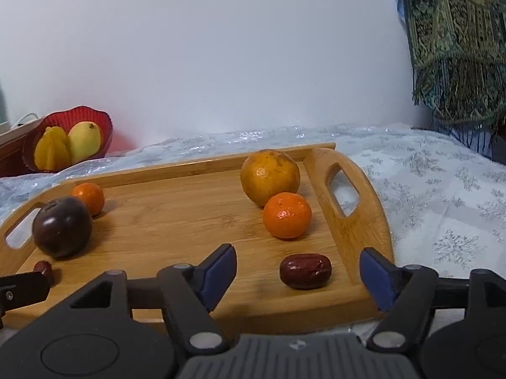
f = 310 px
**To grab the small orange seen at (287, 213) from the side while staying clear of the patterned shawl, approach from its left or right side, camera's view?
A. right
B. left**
B.

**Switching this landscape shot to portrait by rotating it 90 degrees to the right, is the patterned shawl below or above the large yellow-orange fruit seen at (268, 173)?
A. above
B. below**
B.

